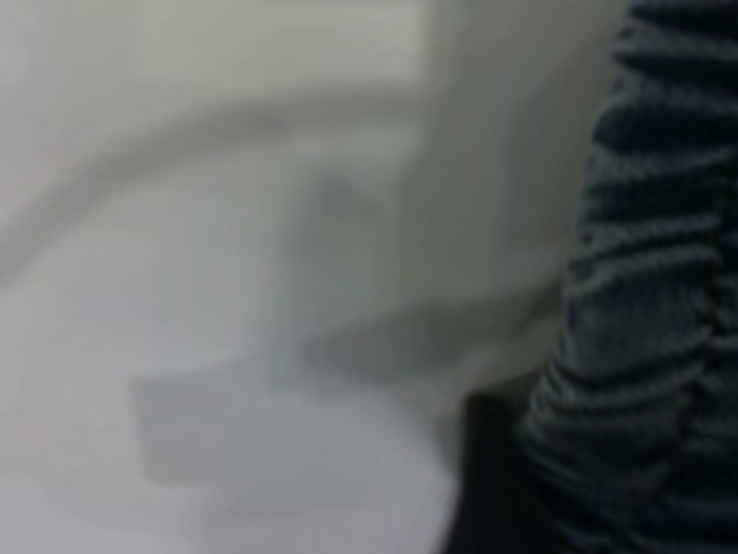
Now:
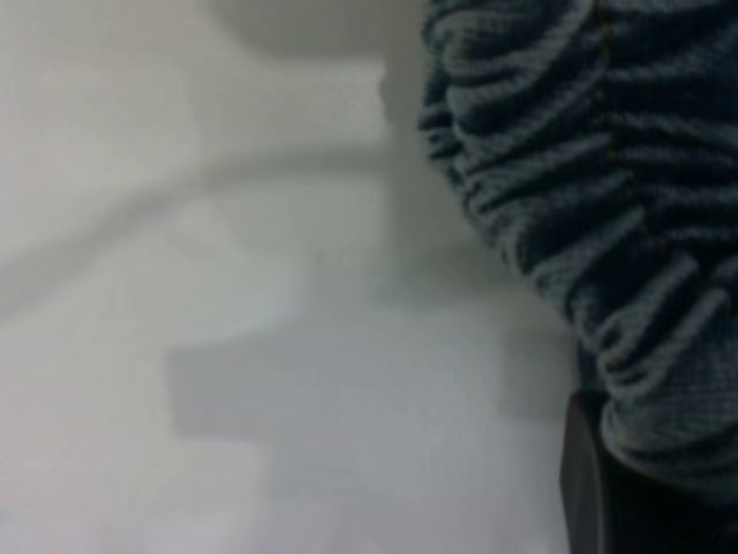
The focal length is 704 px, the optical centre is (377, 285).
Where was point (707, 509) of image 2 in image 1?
on the gripper
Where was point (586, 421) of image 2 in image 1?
on the gripper
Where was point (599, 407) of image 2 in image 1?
on the gripper
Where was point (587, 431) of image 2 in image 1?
on the gripper
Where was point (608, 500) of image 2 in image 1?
on the gripper
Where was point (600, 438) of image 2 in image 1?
on the gripper
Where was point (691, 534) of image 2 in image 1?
on the gripper
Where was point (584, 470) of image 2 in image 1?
on the gripper
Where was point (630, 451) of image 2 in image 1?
on the gripper
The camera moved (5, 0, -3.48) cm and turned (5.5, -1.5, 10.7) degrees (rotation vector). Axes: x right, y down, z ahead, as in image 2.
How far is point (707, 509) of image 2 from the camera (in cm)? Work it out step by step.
Same point in image 1: it moves with the camera, so can't triangulate
Depth ≈ 9.8 cm
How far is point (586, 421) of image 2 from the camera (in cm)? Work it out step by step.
Same point in image 1: it moves with the camera, so can't triangulate
Depth ≈ 11.7 cm
